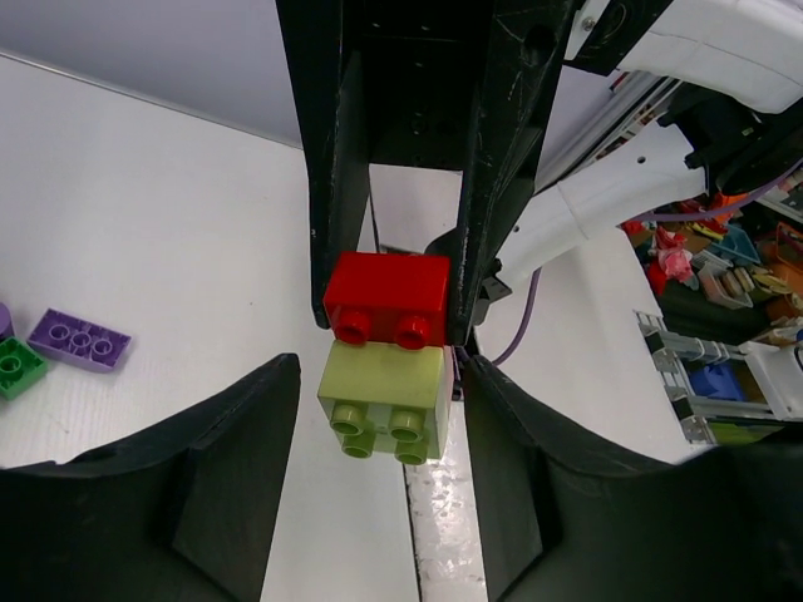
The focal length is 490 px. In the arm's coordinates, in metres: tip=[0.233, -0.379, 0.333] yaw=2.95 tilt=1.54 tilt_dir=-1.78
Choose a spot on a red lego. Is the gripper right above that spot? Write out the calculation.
Red lego: at (385, 297)
Spot straight below the gripper: (378, 364)
Gap right in the picture ≈ -0.013 m
Gap up in the picture ≈ 0.002 m
Picture right, in the arm's axes = (cos(yaw), sin(yaw)) = (cos(2.95), sin(2.95)) = (-0.982, 0.190)
Picture up, in the arm's axes = (-sin(yaw), cos(yaw)) = (-0.190, -0.982)
Move = gap right · picture right + gap up · picture up = -0.013 · (-0.982, 0.190) + 0.002 · (-0.190, -0.982) = (0.012, -0.004) m
Target = tip + move = (0.233, -0.379) + (0.012, -0.004) = (0.245, -0.383) m
Distance to move = √(0.012² + (-0.004)²) = 0.013 m
Lined up (within 0.02 m)? 0.013 < 0.02, so yes
